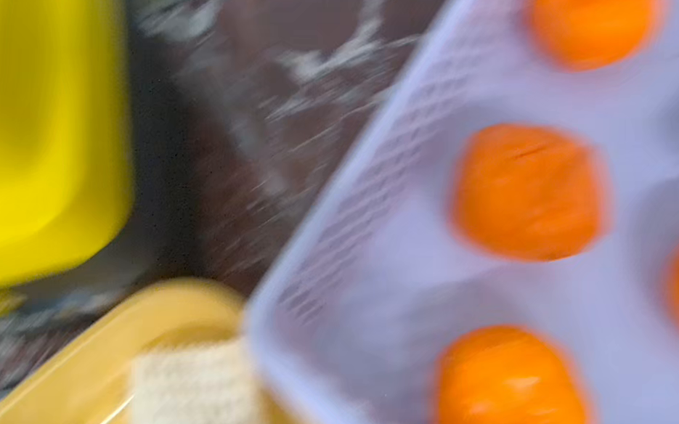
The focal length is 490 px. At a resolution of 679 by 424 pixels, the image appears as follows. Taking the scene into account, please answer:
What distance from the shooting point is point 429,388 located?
0.822 feet

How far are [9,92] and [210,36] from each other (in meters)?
0.238

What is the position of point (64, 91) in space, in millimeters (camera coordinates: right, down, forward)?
(-88, -36, 145)

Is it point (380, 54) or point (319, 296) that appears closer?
point (319, 296)

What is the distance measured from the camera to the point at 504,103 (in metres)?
0.299

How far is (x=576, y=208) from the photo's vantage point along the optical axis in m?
0.218

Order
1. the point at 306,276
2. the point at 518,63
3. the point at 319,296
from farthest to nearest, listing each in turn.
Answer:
the point at 518,63 > the point at 319,296 > the point at 306,276

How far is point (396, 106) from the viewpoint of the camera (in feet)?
0.708

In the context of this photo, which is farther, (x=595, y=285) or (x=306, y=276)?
(x=595, y=285)

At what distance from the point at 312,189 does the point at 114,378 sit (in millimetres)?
146

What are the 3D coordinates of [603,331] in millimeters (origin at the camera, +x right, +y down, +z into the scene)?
(124, 53, 254)

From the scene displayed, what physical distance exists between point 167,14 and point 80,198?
27.1 cm

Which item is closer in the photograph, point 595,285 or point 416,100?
point 416,100

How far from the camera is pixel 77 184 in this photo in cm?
13.7

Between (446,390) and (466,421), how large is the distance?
1.3 centimetres

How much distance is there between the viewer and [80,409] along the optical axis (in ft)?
0.783

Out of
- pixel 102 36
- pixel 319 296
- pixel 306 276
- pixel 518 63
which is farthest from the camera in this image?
pixel 518 63

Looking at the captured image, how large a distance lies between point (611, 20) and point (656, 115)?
58 millimetres

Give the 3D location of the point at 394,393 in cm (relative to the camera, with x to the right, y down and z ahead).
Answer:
(2.5, 8.4, 25.1)

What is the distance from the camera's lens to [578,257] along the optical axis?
26.6cm

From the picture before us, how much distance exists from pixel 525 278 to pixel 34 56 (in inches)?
9.35

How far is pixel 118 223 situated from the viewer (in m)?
0.156

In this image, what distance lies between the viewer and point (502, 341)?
0.708 feet
